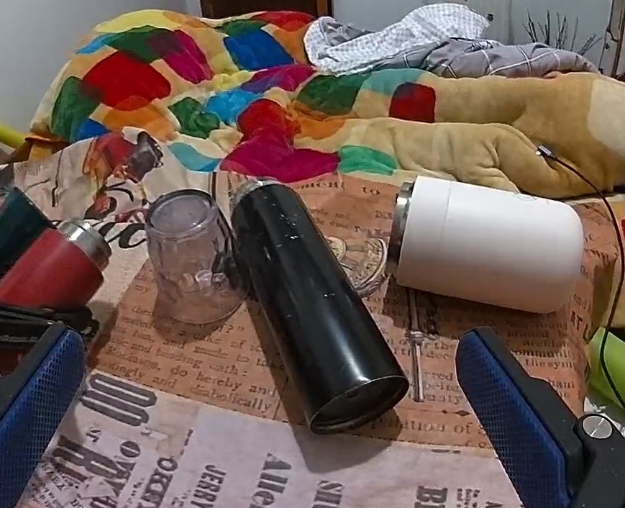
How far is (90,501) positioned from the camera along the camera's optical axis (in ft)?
0.753

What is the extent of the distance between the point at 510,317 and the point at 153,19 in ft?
3.301

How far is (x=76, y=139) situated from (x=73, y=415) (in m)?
0.572

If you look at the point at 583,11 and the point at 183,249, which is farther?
the point at 583,11

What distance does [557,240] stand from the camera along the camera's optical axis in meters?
0.271

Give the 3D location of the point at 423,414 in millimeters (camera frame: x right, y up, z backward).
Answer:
(74, -106, -273)

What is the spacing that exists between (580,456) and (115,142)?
2.175 ft

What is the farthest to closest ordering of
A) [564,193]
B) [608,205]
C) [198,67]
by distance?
[198,67] > [564,193] > [608,205]

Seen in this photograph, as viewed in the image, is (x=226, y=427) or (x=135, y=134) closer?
(x=226, y=427)

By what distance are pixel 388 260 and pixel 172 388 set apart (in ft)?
0.583

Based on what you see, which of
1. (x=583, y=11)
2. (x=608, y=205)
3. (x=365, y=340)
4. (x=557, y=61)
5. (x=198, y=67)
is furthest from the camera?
(x=583, y=11)

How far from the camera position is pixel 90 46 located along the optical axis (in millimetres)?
800

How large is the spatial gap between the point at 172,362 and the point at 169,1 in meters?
2.734

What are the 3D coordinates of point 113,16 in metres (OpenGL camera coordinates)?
(-0.982, 1.179, -1.830)

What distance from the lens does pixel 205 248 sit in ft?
0.985

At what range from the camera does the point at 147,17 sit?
0.918 metres

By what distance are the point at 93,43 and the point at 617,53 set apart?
2.220 m

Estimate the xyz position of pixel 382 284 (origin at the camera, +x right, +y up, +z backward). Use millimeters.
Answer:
(57, -25, -355)

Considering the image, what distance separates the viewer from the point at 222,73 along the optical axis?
907mm

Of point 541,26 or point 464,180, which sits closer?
point 464,180

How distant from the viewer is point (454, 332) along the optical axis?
0.317 meters

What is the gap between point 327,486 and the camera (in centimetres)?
24.4

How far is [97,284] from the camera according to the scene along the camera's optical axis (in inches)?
11.60
